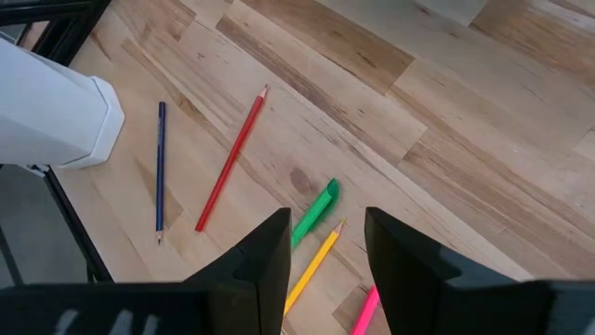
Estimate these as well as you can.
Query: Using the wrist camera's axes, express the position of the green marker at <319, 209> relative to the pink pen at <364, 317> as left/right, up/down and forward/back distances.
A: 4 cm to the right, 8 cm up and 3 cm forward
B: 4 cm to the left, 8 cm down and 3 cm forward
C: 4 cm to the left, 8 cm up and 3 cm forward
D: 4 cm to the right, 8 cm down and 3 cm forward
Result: C
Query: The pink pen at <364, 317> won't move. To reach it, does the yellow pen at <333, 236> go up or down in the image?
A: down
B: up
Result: A
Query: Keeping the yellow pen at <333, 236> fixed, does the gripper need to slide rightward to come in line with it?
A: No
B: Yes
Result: B
